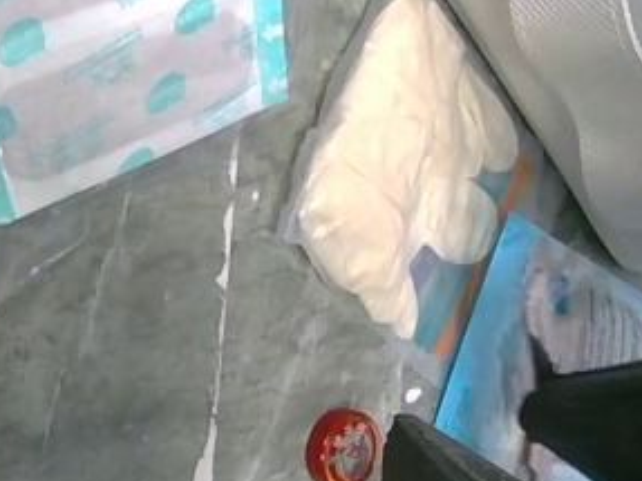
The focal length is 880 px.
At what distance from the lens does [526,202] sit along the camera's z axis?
331 mm

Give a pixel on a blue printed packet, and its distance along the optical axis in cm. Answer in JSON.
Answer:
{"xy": [567, 329], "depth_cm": 34.4}

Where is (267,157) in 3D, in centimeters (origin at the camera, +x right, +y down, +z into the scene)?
(-1.5, -2.2, 24.6)

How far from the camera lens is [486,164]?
1.016 ft

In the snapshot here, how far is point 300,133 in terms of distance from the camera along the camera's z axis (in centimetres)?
25.3

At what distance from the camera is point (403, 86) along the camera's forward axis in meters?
0.27

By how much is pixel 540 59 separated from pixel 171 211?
0.409ft

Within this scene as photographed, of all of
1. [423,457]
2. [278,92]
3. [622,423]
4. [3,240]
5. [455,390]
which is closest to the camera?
[423,457]

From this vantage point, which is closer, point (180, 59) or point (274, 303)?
point (180, 59)

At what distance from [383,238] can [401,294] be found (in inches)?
0.98

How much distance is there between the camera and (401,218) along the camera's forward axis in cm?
27.3

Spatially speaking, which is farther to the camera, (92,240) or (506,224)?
(506,224)

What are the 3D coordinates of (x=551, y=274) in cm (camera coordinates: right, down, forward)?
(8.3, 1.3, 33.9)

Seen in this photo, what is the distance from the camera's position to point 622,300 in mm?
374

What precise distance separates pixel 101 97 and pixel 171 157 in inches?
1.29

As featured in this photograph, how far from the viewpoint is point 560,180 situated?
34.5cm

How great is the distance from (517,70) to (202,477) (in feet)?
0.54

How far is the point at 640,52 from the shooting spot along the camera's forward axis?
0.840 feet
